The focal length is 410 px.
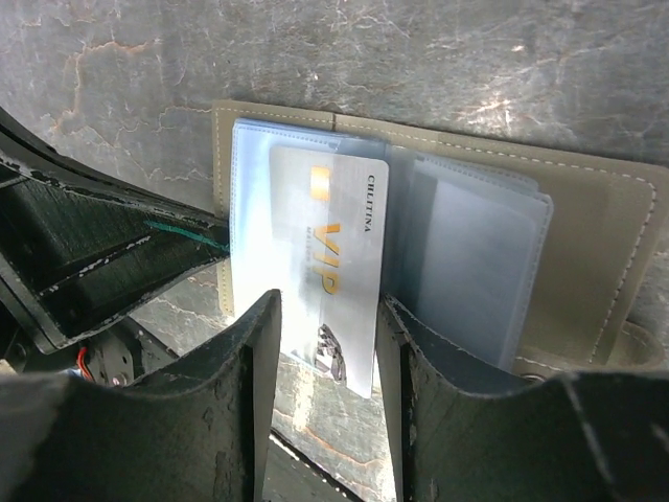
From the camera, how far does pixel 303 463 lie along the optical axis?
0.711 ft

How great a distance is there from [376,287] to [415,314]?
1.8 cm

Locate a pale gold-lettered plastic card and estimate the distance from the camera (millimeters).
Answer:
(335,241), 143 millimeters

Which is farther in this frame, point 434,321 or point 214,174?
point 214,174

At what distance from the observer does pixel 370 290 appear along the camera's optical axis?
139 mm

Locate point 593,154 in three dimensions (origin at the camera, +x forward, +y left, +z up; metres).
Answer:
(0.106, -0.068, 0.026)

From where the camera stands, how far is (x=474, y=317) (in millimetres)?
129

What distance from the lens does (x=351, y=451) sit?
0.630 ft

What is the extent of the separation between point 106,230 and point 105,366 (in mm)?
219

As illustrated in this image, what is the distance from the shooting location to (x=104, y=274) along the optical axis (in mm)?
162

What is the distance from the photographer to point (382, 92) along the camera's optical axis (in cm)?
13.7

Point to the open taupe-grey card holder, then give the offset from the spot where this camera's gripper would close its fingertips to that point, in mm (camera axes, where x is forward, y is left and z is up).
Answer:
(596, 261), offset (-38, -75, 15)

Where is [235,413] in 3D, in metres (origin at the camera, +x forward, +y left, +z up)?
(0.075, 0.018, -0.030)

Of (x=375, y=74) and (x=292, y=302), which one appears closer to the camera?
(x=375, y=74)

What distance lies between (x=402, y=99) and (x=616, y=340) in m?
0.095

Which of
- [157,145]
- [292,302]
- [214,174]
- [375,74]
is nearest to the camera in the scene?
[375,74]

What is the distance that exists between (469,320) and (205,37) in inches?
6.35

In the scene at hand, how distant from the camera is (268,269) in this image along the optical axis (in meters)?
0.170

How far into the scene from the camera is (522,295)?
0.396ft
